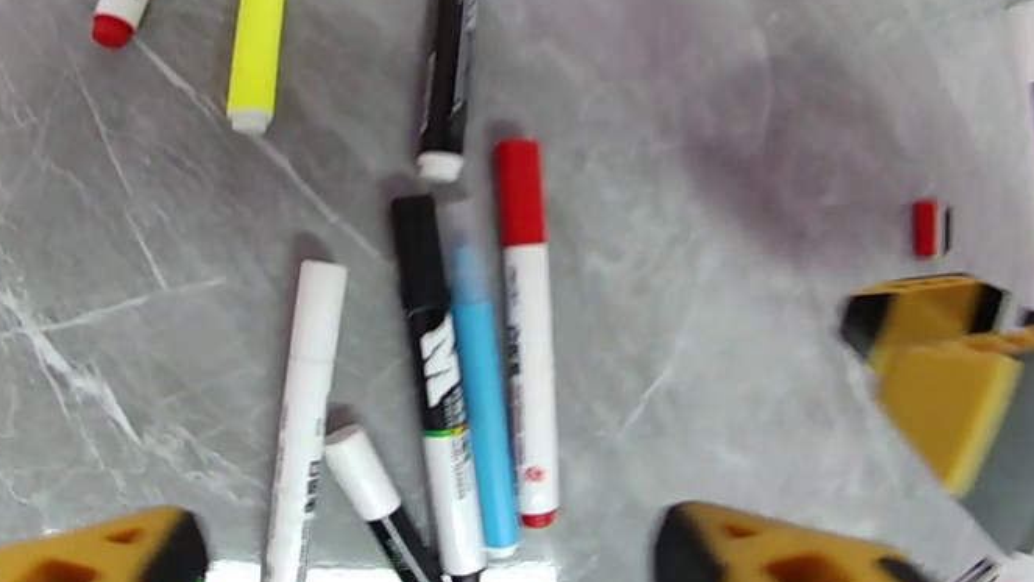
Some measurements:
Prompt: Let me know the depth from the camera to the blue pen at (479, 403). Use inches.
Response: About 8.7 in.

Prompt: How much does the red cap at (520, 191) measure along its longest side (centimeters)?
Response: About 3.8 cm.

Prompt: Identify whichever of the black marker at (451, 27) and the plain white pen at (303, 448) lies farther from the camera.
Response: The black marker.

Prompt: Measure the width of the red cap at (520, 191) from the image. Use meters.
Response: About 0.017 m.

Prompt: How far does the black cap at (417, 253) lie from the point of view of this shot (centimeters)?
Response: About 21.8 cm.

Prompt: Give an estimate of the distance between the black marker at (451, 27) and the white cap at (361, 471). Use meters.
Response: About 0.156 m.

